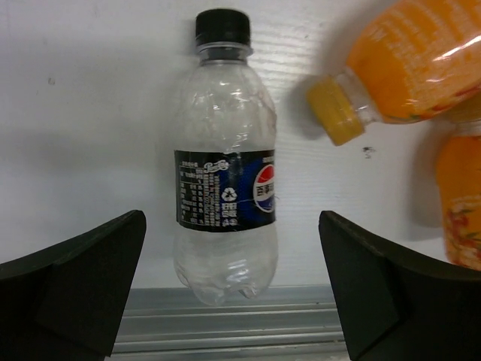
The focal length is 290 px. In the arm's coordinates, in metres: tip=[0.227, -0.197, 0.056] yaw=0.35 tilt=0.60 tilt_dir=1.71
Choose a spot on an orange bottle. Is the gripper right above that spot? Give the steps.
Orange bottle: pixel (458, 171)
Going straight down, the gripper lands at: (230, 216)
Error right in the picture ≈ 0.145 m
Error up in the picture ≈ 0.013 m
Picture right, in the arm's axes = (cos(yaw), sin(yaw)) = (cos(0.35), sin(0.35)) = (0.939, 0.343)
Picture up, in the arm's axes = (-sin(yaw), cos(yaw)) = (-0.343, 0.939)
Move = error right × picture right + error up × picture up = 0.145 × (0.939, 0.343) + 0.013 × (-0.343, 0.939) = (0.132, 0.062) m
Goal = tip + move = (0.227, -0.197) + (0.132, 0.062) = (0.359, -0.135) m
Length of the move = √(0.132² + 0.062²) = 0.146 m
Lined up (within 0.02 m)? 0.146 ≥ 0.02, so no
